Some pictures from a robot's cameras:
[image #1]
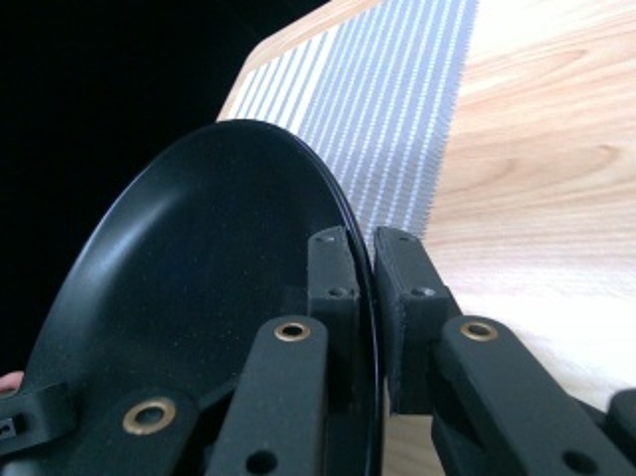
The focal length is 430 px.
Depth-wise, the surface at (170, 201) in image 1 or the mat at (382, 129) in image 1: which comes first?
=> The surface at (170, 201) in image 1 is closest.
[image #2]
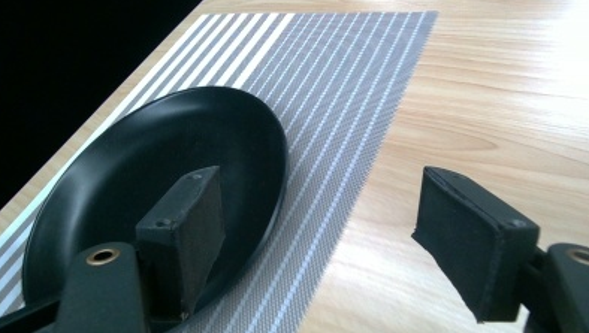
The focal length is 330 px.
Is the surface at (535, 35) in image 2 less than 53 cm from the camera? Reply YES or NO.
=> YES.
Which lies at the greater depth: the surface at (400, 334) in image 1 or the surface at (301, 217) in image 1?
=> Probably the surface at (301, 217) in image 1.
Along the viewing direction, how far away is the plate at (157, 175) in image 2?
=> I'd say 27.6 cm.
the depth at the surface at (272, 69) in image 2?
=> Around 31.4 cm.
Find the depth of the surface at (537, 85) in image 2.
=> Around 21.5 cm.
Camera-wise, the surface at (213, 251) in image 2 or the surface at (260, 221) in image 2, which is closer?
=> That's the surface at (213, 251) in image 2.
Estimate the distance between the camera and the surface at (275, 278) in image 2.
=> About 19.6 cm from the camera.
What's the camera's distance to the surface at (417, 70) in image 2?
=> 25.6 cm, roughly.
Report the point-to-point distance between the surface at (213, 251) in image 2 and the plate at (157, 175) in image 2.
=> Close to 20.9 cm.
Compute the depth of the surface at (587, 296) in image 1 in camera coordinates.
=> It's roughly 15.9 cm from the lens.
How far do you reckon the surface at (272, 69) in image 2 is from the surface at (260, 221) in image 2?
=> 16.7 cm
